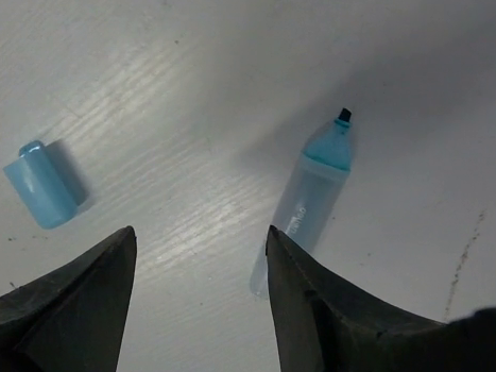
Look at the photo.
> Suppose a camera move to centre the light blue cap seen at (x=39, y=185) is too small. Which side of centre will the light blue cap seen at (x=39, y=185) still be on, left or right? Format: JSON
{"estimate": "left"}
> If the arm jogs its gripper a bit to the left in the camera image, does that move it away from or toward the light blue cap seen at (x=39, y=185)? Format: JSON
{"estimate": "toward"}
